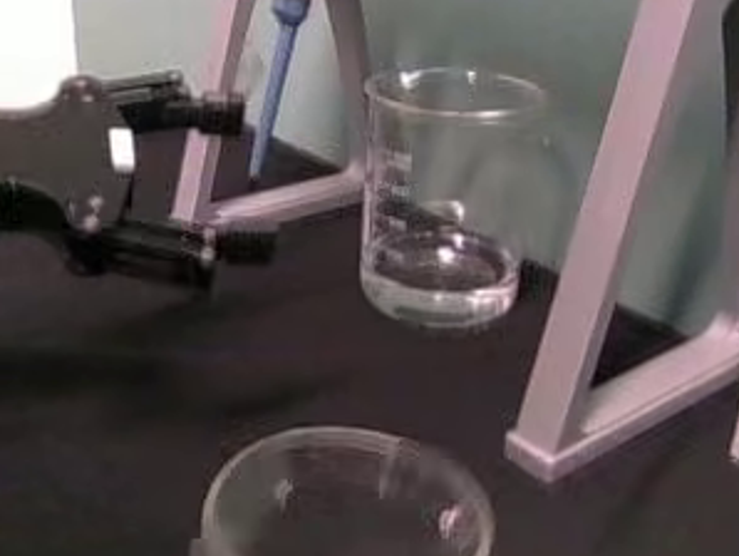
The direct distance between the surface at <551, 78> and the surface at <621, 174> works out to 206 mm.
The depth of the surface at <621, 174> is 373 mm.
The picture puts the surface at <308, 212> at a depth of 648 mm.
